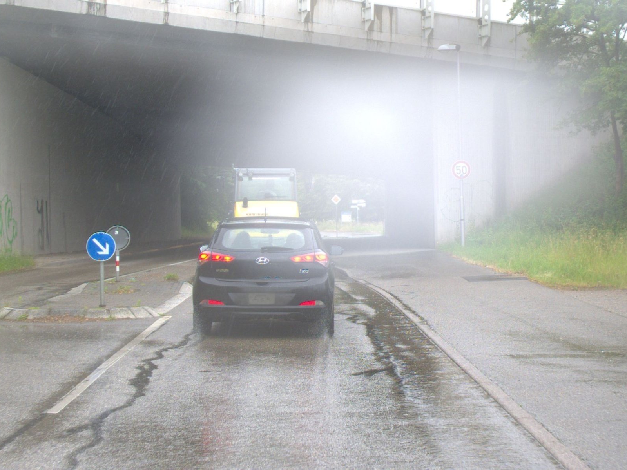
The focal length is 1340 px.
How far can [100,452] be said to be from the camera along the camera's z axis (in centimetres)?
1897

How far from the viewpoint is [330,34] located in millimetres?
43701

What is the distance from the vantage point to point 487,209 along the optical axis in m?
48.3

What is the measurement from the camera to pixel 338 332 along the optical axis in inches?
615

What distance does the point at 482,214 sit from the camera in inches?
1896

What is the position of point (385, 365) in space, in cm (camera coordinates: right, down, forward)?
(72, 128, 1329)

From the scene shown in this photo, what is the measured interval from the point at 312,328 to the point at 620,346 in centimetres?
344

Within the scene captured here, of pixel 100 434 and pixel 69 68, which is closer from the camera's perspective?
pixel 100 434

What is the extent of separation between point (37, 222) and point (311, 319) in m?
31.4

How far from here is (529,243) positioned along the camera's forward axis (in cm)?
3794

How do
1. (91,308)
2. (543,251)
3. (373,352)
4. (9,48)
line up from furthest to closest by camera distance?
1. (9,48)
2. (543,251)
3. (91,308)
4. (373,352)

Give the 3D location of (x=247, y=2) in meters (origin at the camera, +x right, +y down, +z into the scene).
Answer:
(-2.06, -7.23, 41.93)

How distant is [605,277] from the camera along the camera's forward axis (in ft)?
86.9

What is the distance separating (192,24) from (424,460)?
1340 inches

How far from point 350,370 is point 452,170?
115 feet

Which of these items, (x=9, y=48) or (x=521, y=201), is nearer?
(x=9, y=48)

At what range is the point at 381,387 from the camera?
11669 mm

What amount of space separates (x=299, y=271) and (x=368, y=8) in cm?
3001

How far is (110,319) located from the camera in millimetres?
18901

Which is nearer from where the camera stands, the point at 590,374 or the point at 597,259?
the point at 590,374

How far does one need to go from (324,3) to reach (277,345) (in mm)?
29526

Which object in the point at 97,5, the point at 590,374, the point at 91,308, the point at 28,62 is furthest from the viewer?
the point at 28,62

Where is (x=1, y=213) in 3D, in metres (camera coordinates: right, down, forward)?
(-9.52, -0.65, 40.81)
